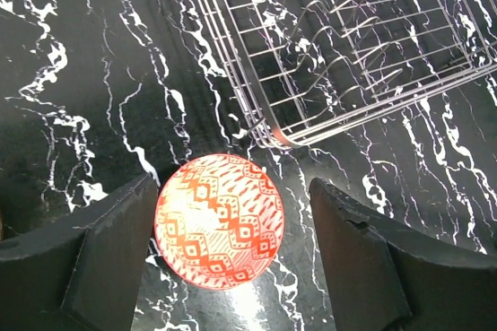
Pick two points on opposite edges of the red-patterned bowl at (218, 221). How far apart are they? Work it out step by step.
Physical size ~ 11.7 cm
Edges: (219, 153), (219, 289)
Apparent size = 289 - 153 = 136 px
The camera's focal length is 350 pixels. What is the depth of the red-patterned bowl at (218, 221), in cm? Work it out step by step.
Depth = focal length * physical size / apparent size = 350 * 11.7 / 136 = 30.1 cm
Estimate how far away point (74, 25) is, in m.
0.359
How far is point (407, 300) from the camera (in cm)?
6.5
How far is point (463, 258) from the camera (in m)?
0.067
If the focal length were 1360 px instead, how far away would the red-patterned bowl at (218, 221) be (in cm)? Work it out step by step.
Depth = focal length * physical size / apparent size = 1360 * 11.7 / 136 = 117.0 cm
